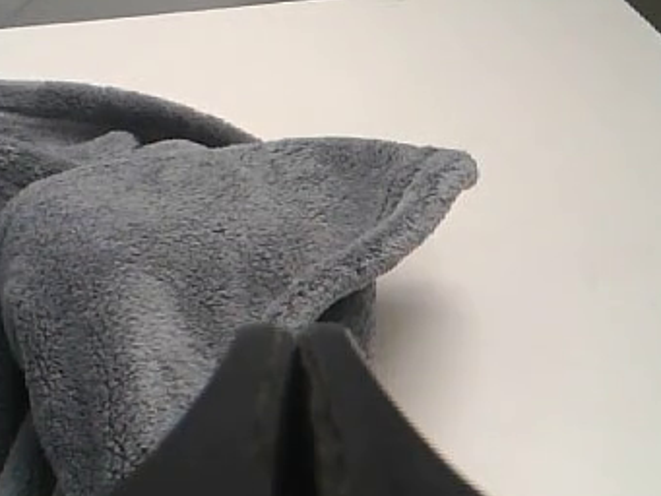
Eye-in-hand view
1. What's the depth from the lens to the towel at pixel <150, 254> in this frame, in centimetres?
31.6
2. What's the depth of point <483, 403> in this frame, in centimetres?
36.1
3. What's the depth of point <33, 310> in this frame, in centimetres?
30.7
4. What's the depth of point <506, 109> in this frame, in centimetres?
53.2
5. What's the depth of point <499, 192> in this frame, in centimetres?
46.8
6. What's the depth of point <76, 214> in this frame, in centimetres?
32.6
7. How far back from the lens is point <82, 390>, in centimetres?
28.7
